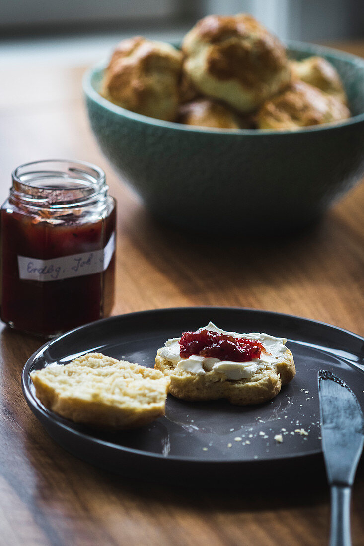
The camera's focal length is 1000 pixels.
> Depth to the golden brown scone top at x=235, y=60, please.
Approximately 0.654 m.
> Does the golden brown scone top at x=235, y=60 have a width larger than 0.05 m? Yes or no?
Yes.
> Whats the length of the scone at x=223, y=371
Approximately 0.069 m.
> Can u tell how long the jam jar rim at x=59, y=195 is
Approximately 0.053 m.
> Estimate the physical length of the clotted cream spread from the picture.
Approximately 0.061 m.
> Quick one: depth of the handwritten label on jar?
Approximately 0.541 m.
